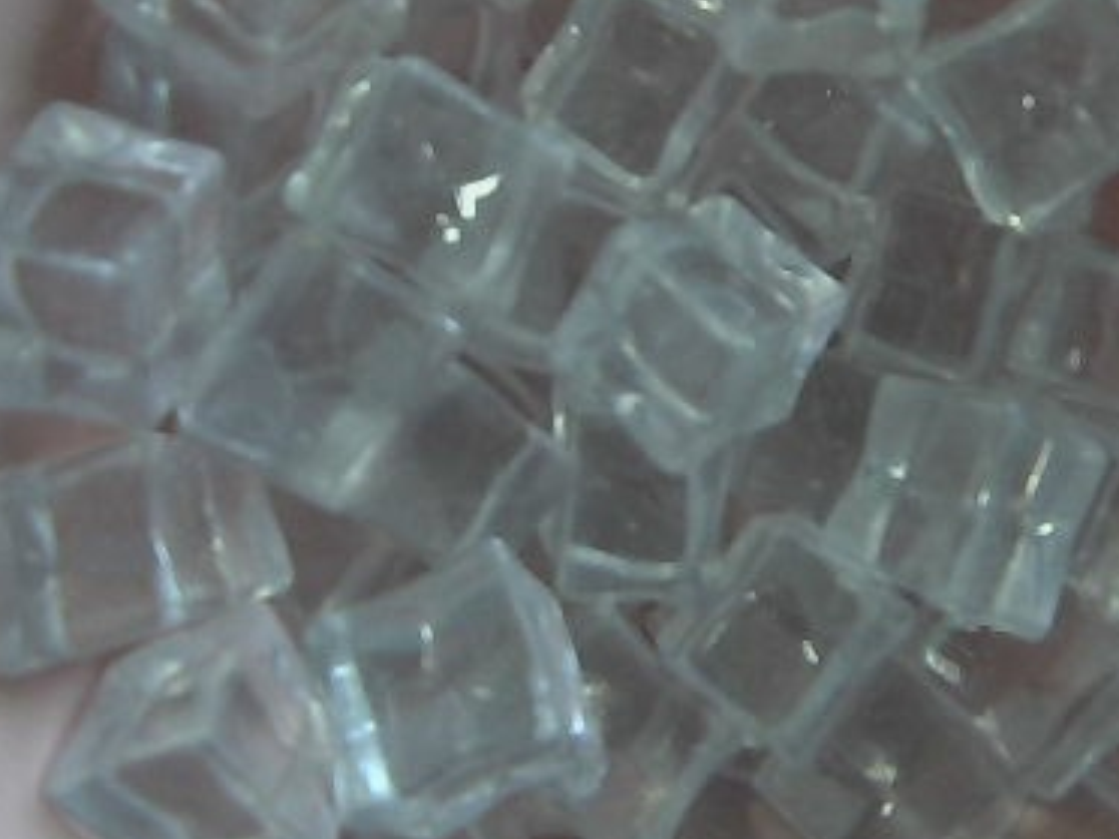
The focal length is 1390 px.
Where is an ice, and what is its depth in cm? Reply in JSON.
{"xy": [106, 548], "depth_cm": 14.5}
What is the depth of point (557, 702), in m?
0.154
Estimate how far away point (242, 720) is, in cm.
14.7
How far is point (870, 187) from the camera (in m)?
0.175
